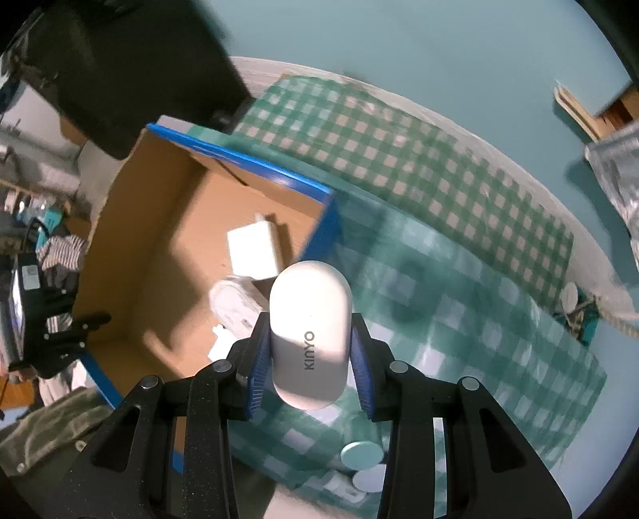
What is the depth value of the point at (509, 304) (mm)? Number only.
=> 220
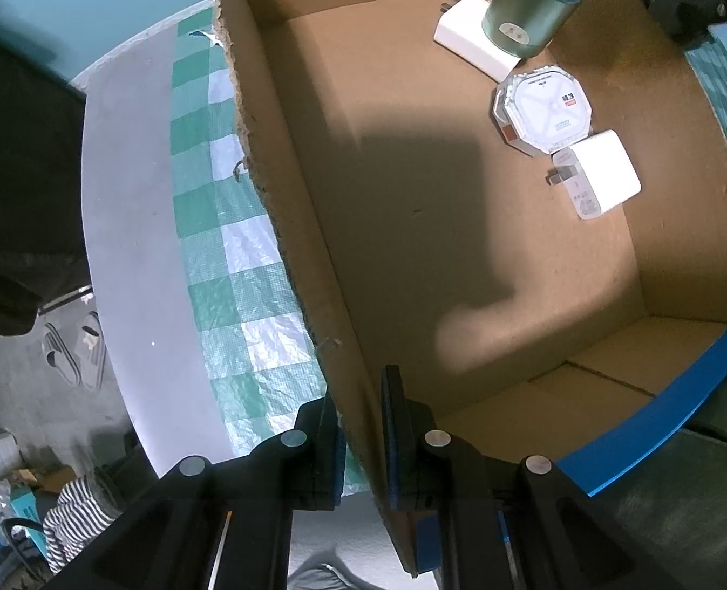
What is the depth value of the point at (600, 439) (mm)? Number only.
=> 98
